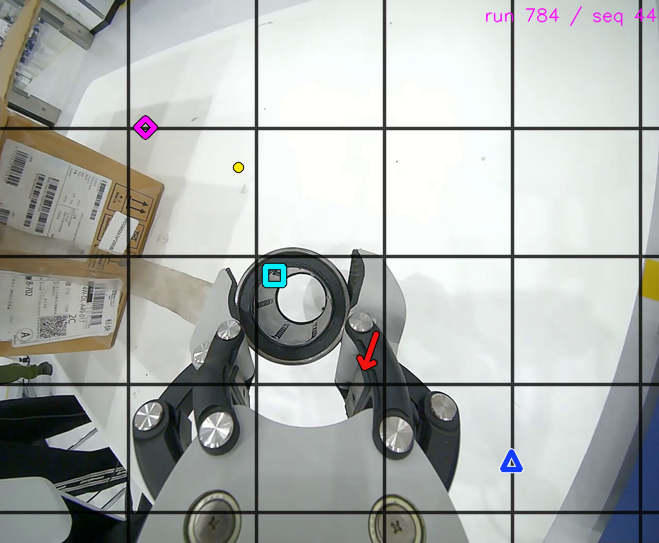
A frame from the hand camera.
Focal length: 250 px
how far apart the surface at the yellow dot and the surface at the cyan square 19.9 cm
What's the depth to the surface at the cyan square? 11.0 cm
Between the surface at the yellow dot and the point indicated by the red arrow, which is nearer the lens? The point indicated by the red arrow
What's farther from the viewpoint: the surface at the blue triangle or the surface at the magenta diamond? The surface at the magenta diamond
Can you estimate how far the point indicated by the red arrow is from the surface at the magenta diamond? 47.9 cm
